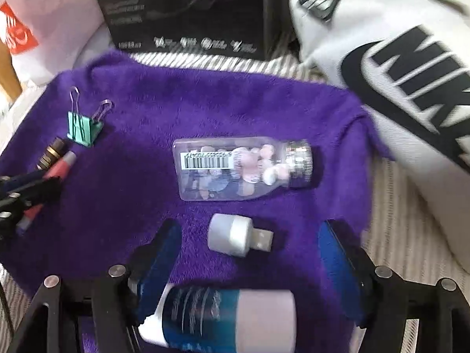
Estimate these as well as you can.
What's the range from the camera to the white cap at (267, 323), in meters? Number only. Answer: 0.087
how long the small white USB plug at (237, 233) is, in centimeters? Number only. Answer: 3.6
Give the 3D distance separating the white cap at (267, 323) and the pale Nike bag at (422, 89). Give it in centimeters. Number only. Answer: 14.3
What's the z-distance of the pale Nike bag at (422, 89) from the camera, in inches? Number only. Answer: 4.2
